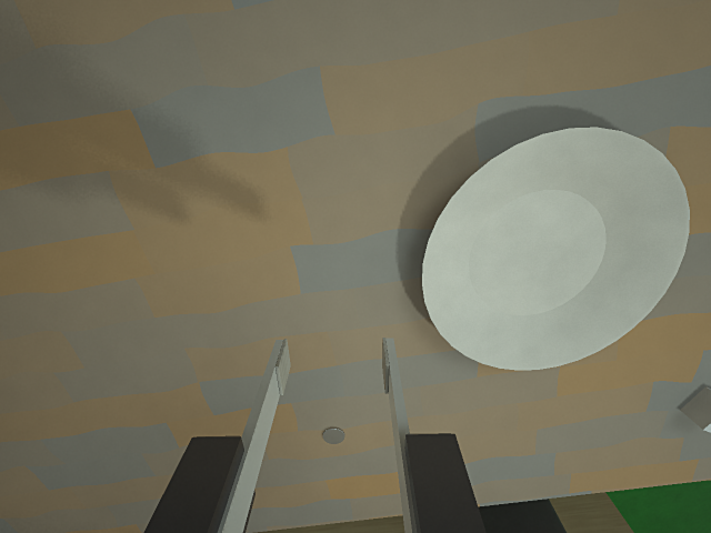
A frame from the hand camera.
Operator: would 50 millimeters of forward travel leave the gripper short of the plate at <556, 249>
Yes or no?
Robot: yes
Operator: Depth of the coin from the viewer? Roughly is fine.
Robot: 279 millimeters
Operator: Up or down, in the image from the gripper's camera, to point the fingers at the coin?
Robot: down
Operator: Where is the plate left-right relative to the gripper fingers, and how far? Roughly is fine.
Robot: 141 millimeters to the right
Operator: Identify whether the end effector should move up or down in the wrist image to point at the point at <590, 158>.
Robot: up
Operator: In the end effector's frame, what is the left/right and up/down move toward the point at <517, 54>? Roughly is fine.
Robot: 95 millimeters to the right, 118 millimeters up
